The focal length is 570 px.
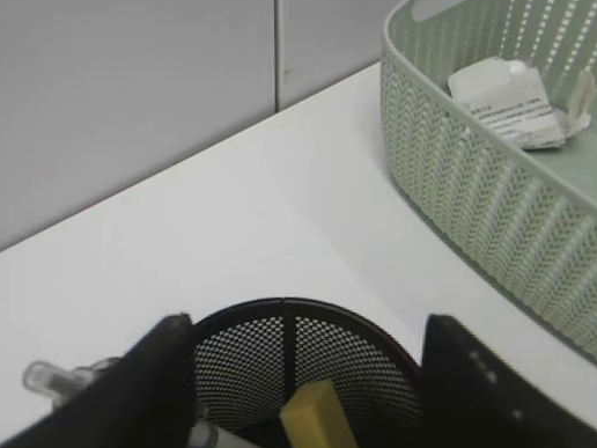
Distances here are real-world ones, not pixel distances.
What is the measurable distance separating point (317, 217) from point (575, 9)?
18.2 centimetres

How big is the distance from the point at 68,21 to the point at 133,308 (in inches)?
4.97

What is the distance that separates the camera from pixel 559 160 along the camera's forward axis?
32.5 cm

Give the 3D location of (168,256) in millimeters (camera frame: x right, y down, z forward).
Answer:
(-64, 16, 279)

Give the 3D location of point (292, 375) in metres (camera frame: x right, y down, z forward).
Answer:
(-0.002, 0.049, 0.187)

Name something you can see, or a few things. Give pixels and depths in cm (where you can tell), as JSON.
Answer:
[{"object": "yellow eraser", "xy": [323, 438]}, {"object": "basket", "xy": [479, 193], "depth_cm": 24.1}, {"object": "black mesh pen holder", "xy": [294, 351]}, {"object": "waste paper", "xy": [514, 114], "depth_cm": 32.2}]

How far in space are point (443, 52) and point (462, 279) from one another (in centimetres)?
12.7

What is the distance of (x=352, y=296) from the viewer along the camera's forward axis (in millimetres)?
273

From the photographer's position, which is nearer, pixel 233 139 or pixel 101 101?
pixel 101 101

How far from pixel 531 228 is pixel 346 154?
13.0 cm

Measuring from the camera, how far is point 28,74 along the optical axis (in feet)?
0.76

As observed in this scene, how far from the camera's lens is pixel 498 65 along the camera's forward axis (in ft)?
1.05

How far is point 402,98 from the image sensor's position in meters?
0.26

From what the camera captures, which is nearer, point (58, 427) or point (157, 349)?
point (58, 427)

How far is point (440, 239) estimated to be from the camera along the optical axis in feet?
0.97

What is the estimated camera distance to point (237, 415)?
19.0 centimetres

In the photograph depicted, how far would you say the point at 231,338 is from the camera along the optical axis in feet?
0.56
